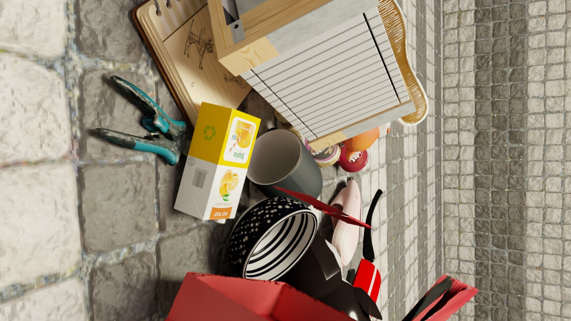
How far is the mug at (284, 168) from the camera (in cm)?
57.3
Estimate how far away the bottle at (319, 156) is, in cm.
65.1
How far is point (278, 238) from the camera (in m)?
0.488
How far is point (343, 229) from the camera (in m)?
0.791
